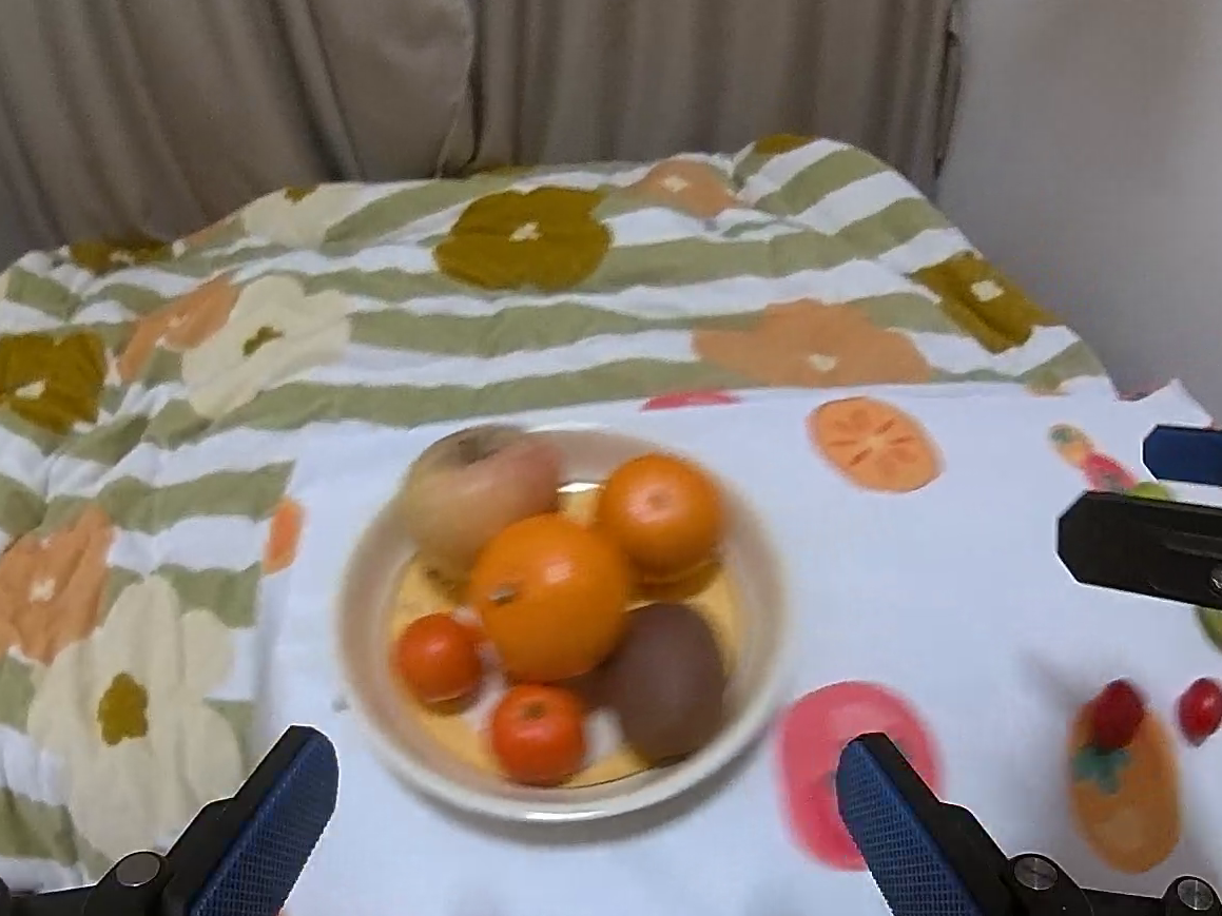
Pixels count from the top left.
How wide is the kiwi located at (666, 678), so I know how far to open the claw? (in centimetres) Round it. 4 centimetres.
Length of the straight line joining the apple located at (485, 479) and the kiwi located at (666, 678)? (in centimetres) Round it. 11 centimetres.
